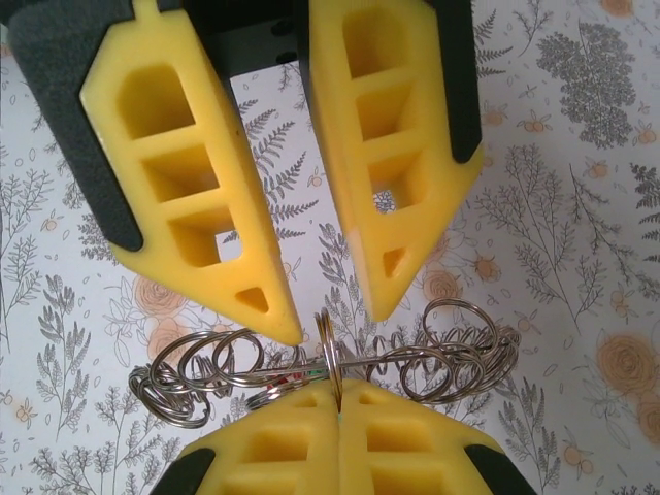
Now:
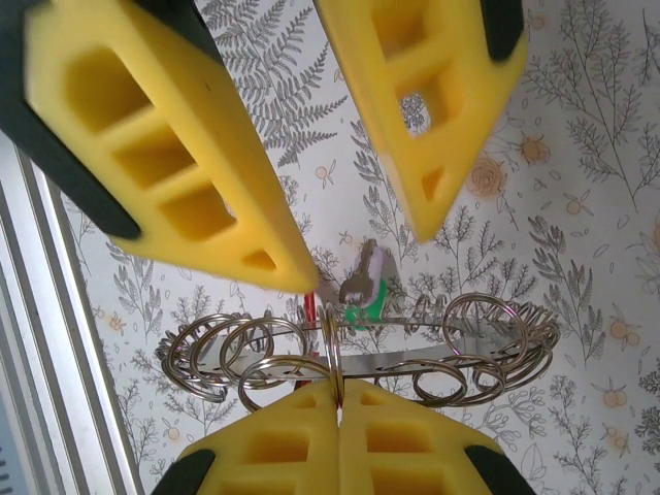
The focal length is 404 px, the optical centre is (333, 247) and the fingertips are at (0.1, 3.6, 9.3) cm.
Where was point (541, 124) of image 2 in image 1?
[493, 245]
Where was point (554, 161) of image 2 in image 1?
[504, 280]
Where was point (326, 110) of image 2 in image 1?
[297, 210]
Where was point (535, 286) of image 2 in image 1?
[490, 402]
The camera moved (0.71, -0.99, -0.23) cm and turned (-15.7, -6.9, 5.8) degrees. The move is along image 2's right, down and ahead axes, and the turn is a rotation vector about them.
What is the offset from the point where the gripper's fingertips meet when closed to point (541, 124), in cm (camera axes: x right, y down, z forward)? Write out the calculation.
Match in image 1: (493, 245)
Lens distortion: small, but there's too little parallax to triangulate reliably
Depth by eye ≈ 28.1 cm
Right of the camera ≈ 14.7 cm
Down from the camera ≈ -8.6 cm
From the fingertips = (right, down, depth) - fingertips = (14.7, -8.6, 28.1) - (0.1, 3.6, 9.3) = (14.6, -12.2, 18.8) cm
Would closing now pinch that exact spot? no
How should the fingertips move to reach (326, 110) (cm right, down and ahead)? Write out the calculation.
Match in image 1: (297, 210)
Lens distortion: small
Corrected for the turn = (297, 210) rotated by (15.7, 6.9, -5.8) degrees = (336, 95)
Parallax in y = 95 - 110 = -15 px
Pixels from centre = 95 - 247 = -152 px
Depth = (focal length · move down - pixels from centre · move ahead) / parallax = (404 · (-0.99) - (-152) · (-0.23)) / (-15) = (-399.96 - 34.96) / (-15) = -434.92 / (-15) = 29.0 cm
Right of the camera = (x - centre x) · depth / focal length = (326 - 333) · 29.0 / 404 = -0.5 cm
Down from the camera = (y - centre y) · depth / focal length = (110 - 247) · 29.0 / 404 = -9.8 cm
From the fingertips = (right, down, depth) - fingertips = (-0.5, -9.8, 29.0) - (0.1, 3.6, 9.3) = (-0.6, -13.4, 19.7) cm
Would closing now pinch that exact spot? no
